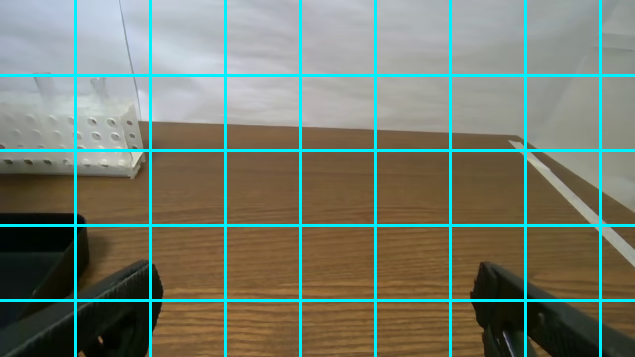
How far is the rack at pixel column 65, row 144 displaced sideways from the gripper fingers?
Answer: It's 32.3 centimetres left.
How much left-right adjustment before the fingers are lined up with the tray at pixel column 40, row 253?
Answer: Maybe 27.1 centimetres left.
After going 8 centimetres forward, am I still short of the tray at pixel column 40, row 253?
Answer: Yes
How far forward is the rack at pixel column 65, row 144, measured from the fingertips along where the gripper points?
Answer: 30.2 centimetres or so.
